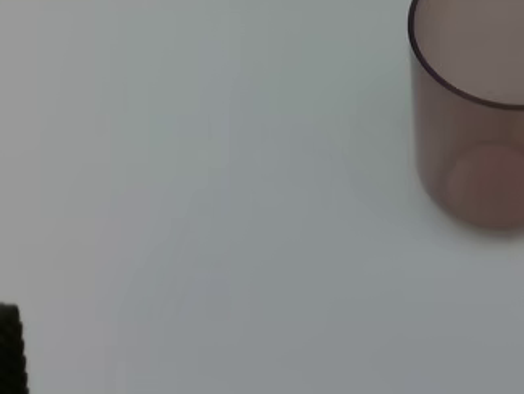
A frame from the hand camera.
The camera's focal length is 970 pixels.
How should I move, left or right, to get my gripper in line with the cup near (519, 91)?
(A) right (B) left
A
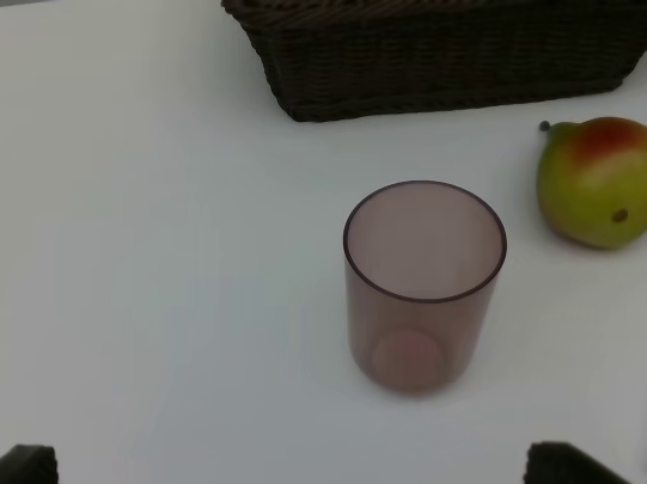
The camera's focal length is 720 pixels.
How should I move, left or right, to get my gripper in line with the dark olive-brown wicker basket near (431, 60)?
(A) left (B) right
B
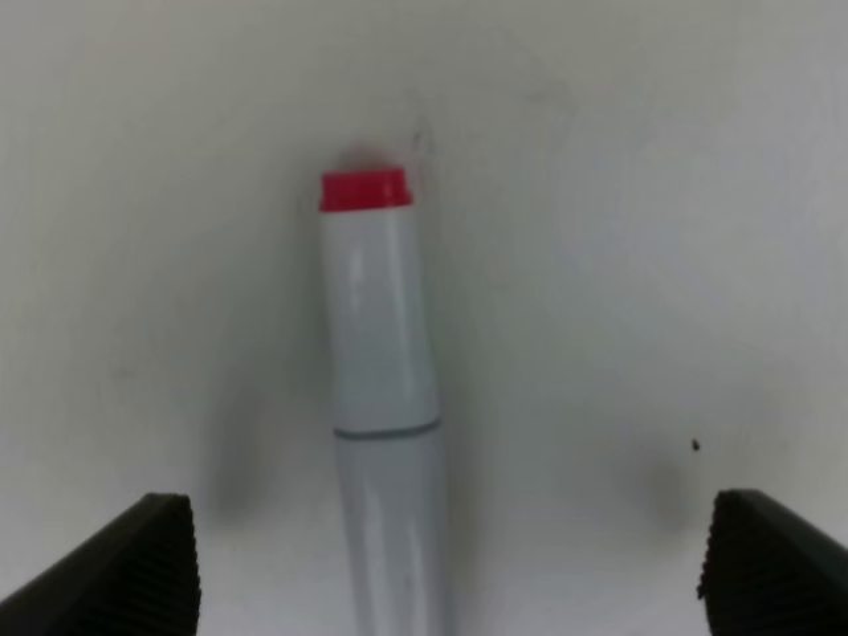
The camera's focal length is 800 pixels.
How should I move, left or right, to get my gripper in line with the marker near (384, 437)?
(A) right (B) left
B
